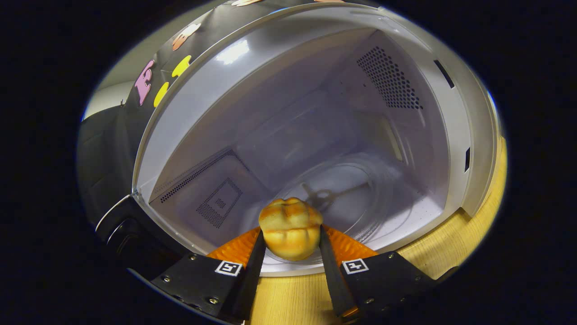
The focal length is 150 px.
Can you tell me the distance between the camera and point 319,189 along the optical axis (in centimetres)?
24.8

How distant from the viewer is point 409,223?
9.8 cm

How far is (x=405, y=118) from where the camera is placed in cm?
9.1

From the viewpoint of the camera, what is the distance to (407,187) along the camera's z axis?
13.6 cm

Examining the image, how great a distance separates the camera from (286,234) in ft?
0.362

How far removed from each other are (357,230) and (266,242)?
0.314 feet

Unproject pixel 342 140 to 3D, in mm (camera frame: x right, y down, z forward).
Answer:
(110, -70, 304)

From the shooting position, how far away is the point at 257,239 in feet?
0.362

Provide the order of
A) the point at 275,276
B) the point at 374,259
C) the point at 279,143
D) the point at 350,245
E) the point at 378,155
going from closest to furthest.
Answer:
the point at 374,259 < the point at 350,245 < the point at 275,276 < the point at 378,155 < the point at 279,143

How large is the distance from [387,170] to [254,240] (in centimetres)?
20.1

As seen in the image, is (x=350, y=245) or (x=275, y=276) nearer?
(x=350, y=245)

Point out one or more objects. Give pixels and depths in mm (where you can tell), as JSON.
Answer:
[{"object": "glass turntable", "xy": [356, 198]}, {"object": "bread roll", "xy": [290, 228], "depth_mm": 115}, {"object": "wooden table", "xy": [455, 243]}, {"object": "microwave", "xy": [455, 135]}, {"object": "perforated vent", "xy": [390, 81]}]

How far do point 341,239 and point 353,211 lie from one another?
0.073m

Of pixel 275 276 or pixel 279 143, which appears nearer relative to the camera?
pixel 275 276

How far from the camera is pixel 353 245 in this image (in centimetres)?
9.1

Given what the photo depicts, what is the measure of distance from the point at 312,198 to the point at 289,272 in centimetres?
14.2

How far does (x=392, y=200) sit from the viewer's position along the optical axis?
0.451 ft

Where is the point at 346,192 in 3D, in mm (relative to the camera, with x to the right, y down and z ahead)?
(79, 41, 203)
